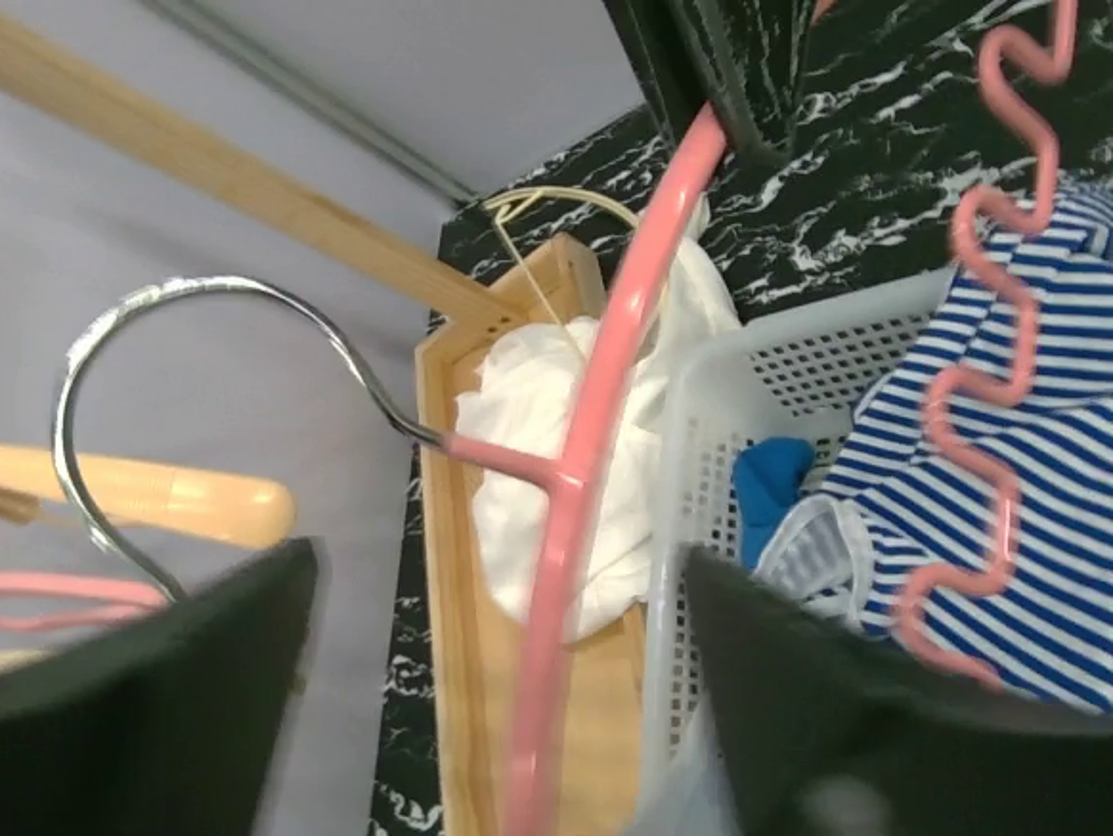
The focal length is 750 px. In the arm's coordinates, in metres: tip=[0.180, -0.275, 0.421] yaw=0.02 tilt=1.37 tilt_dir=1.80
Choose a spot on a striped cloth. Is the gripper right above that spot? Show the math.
Striped cloth: at (894, 507)
Spot straight below the gripper: (1015, 713)
Gap right in the picture ≈ 0.005 m, after correcting for the viewing angle (in raw pixels, the point is left of the landing spot)
Gap up in the picture ≈ 0.079 m
Picture right, in the arm's axes = (cos(yaw), sin(yaw)) = (cos(0.02), sin(0.02)) = (1.000, 0.020)
Picture up, in the arm's axes = (-sin(yaw), cos(yaw)) = (-0.020, 1.000)
Move = gap right × picture right + gap up × picture up = 0.005 × (1.000, 0.020) + 0.079 × (-0.020, 1.000) = (0.003, 0.079) m
New position = tip + move = (0.180, -0.275) + (0.003, 0.079) = (0.183, -0.196) m
Distance to move = √(0.003² + 0.079²) = 0.079 m
Lined up (within 0.02 m)? 0.079 ≥ 0.02, so no
